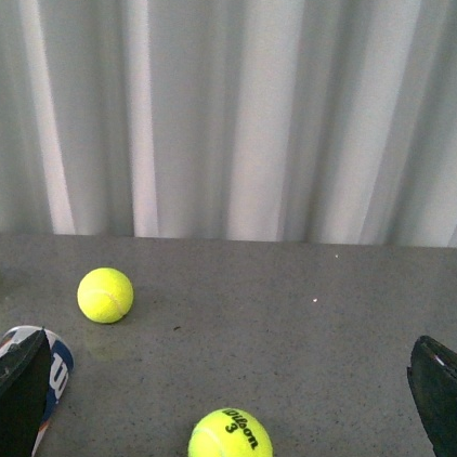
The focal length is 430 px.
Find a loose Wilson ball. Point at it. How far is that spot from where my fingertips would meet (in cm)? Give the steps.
Where the fingertips would meet: pixel (221, 345), depth ≈ 10.0 cm
Loose Wilson ball: pixel (229, 453), depth ≈ 32.5 cm
Ahead = object depth - fingertip depth = 32.5 - 10.0 = 22.5 cm
Right of the fingertips ≈ 2.3 cm
Down from the fingertips ≈ 13.2 cm
Straight-line distance = √(ahead² + right² + down²) = √(22.5² + 2.3² + 13.2²) = 26.2 cm
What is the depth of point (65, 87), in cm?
61.0
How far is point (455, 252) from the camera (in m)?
0.711
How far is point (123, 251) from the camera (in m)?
0.694
